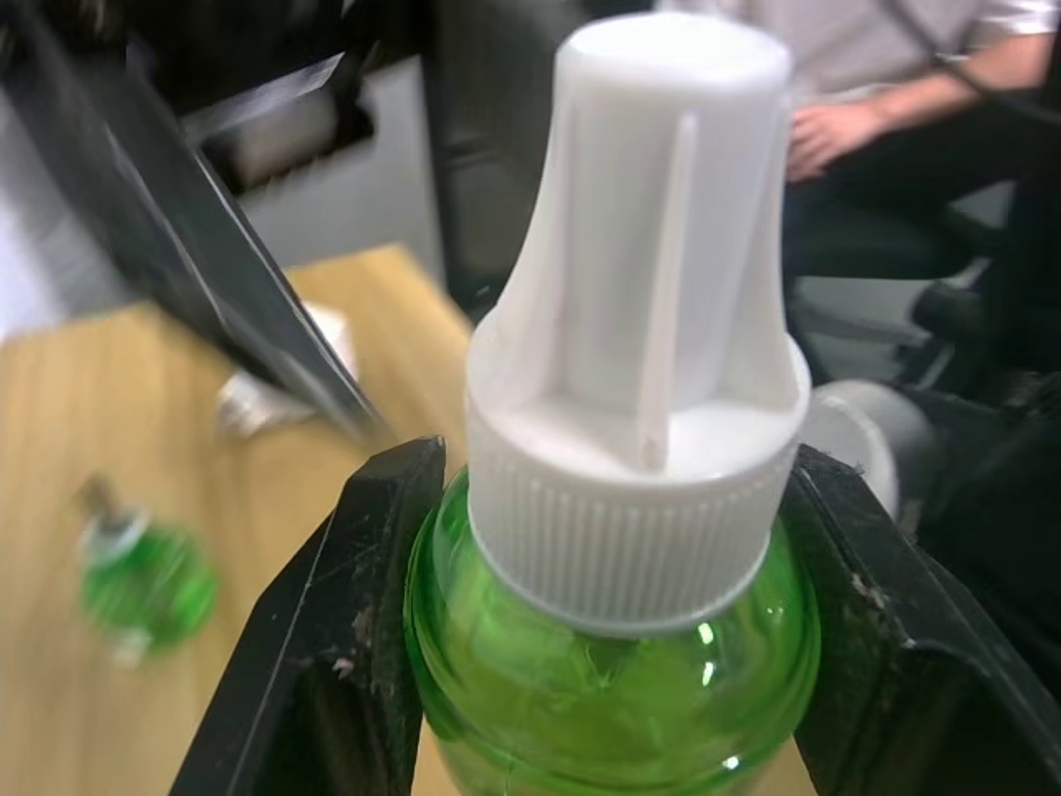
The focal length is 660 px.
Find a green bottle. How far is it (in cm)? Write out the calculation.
Pixel: (614, 614)
Opposite edges: (468, 404), (806, 404)
Span in the image = 806 − 468 = 338 px
Physical span ≈ 3.0 cm
Distance = focal length × physical span ÷ span in the image = 660 × 3.0 ÷ 338 = 5.9 cm
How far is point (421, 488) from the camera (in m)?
0.078
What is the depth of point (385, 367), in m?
0.404
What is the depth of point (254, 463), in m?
0.337
